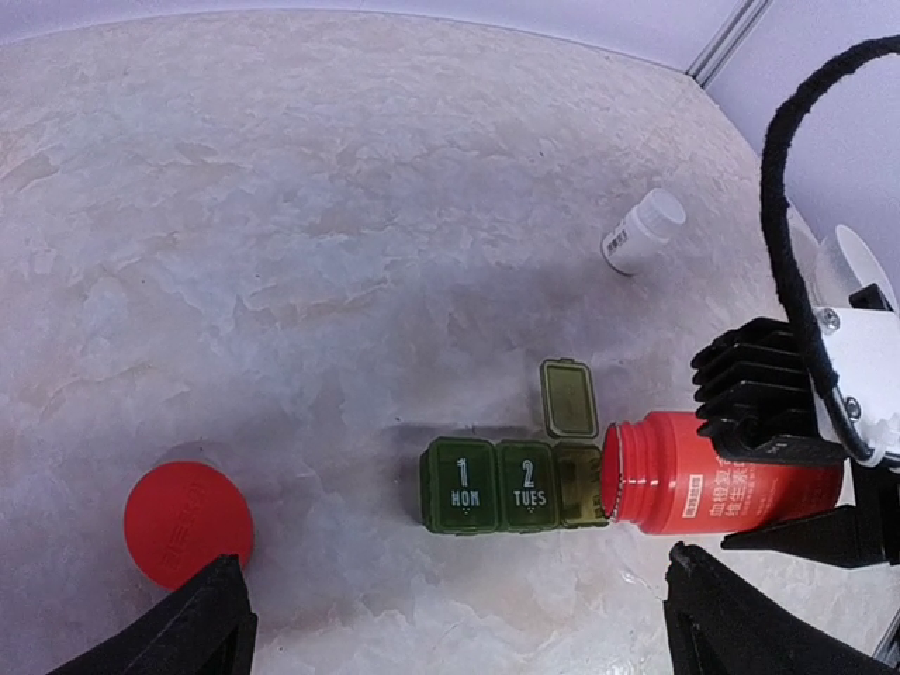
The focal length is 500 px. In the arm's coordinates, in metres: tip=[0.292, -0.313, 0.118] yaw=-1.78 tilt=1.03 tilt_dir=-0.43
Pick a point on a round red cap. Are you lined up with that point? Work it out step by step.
Round red cap: at (189, 516)
Going straight down, the gripper lands at: (365, 593)
Gap right in the picture ≈ -0.071 m
Gap up in the picture ≈ 0.021 m
Picture right, in the arm's axes = (cos(yaw), sin(yaw)) = (cos(-1.78), sin(-1.78)) = (-0.208, -0.978)
Picture up, in the arm's axes = (-sin(yaw), cos(yaw)) = (0.978, -0.208)
Move = gap right * picture right + gap up * picture up = -0.071 * (-0.208, -0.978) + 0.021 * (0.978, -0.208) = (0.035, 0.065) m
Target = tip + move = (0.292, -0.313) + (0.035, 0.065) = (0.327, -0.248) m
Length of the move = sqrt(0.035^2 + 0.065^2) = 0.074 m
Lined up (within 0.02 m)? 0.074 >= 0.02, so no
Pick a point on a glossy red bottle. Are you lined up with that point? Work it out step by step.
Glossy red bottle: at (667, 484)
Going straight down, the gripper lands at: (365, 593)
Gap right in the picture ≈ 0.098 m
Gap up in the picture ≈ 0.034 m
Picture right, in the arm's axes = (cos(yaw), sin(yaw)) = (cos(-1.78), sin(-1.78)) = (-0.208, -0.978)
Picture up, in the arm's axes = (-sin(yaw), cos(yaw)) = (0.978, -0.208)
Move = gap right * picture right + gap up * picture up = 0.098 * (-0.208, -0.978) + 0.034 * (0.978, -0.208) = (0.013, -0.103) m
Target = tip + move = (0.292, -0.313) + (0.013, -0.103) = (0.305, -0.416) m
Length of the move = sqrt(0.013^2 + (-0.103)^2) = 0.104 m
Lined up (within 0.02 m)? 0.104 >= 0.02, so no
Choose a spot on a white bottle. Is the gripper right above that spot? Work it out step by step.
White bottle: at (651, 224)
Going straight down, the gripper lands at: (365, 593)
Gap right in the picture ≈ 0.156 m
Gap up in the picture ≈ 0.204 m
Picture right, in the arm's axes = (cos(yaw), sin(yaw)) = (cos(-1.78), sin(-1.78)) = (-0.208, -0.978)
Picture up, in the arm's axes = (-sin(yaw), cos(yaw)) = (0.978, -0.208)
Move = gap right * picture right + gap up * picture up = 0.156 * (-0.208, -0.978) + 0.204 * (0.978, -0.208) = (0.167, -0.195) m
Target = tip + move = (0.292, -0.313) + (0.167, -0.195) = (0.459, -0.508) m
Length of the move = sqrt(0.167^2 + (-0.195)^2) = 0.257 m
Lined up (within 0.02 m)? 0.257 >= 0.02, so no
